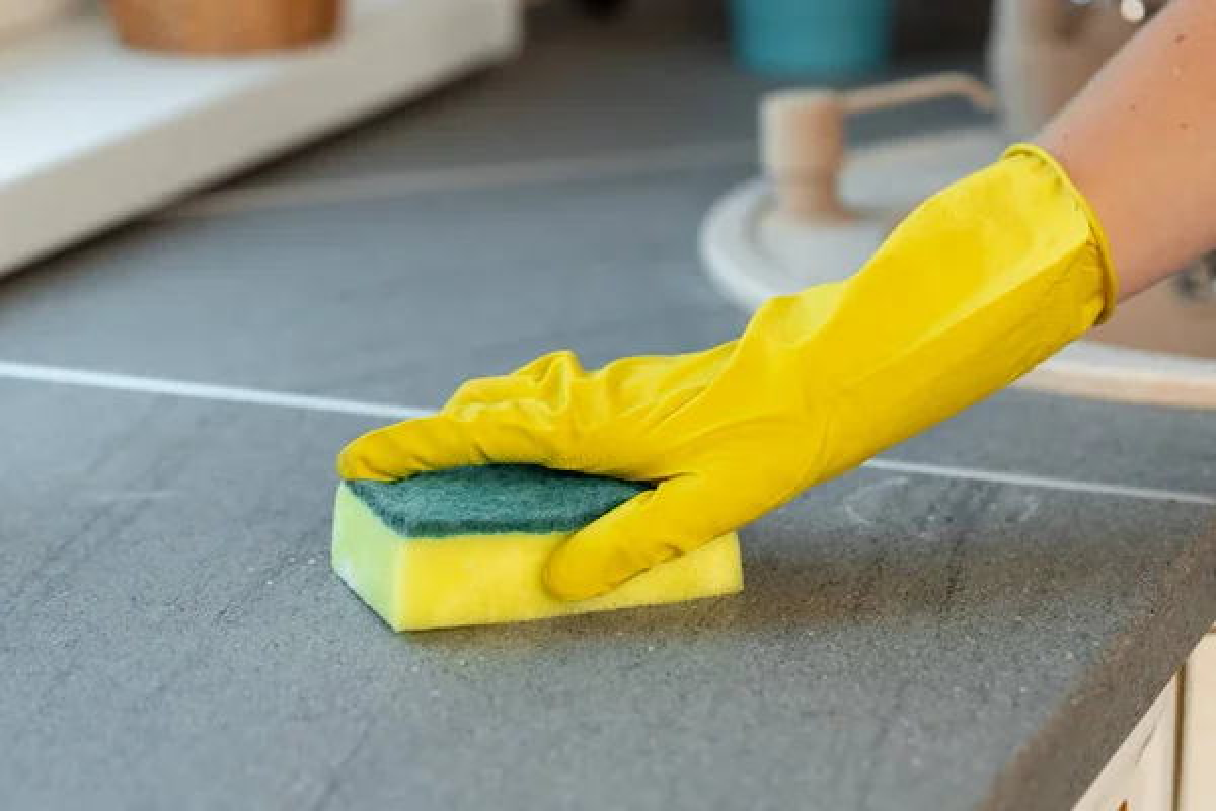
**Question:** Find the depth of the yellow sponge near (495, 546). Roughly is fine.
**Answer:** ~862mm.

**Question:** Depth reading at the glove cuff near (1087, 213)? Roughly is fine.
**Answer:** ~888mm.

**Question:** Find the depth of the yellow rubber glove near (789, 378). Roughly is fine.
**Answer:** ~874mm.

**Question:** Find the depth of pixel (341, 599). Roughly is fine.
**Answer:** ~890mm.

